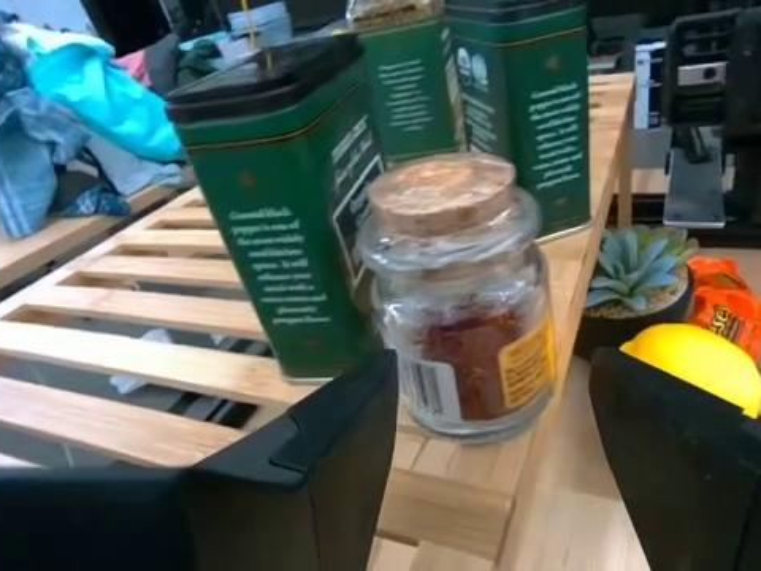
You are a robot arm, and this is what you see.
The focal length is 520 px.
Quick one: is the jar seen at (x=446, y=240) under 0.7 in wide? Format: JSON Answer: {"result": false}
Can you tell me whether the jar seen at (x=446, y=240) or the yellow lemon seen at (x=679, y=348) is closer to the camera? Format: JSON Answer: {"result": "jar"}
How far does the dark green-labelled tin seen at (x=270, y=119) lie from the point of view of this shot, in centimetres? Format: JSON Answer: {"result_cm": 10.5}
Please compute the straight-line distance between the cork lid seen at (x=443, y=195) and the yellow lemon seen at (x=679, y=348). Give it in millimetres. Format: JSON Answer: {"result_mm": 194}
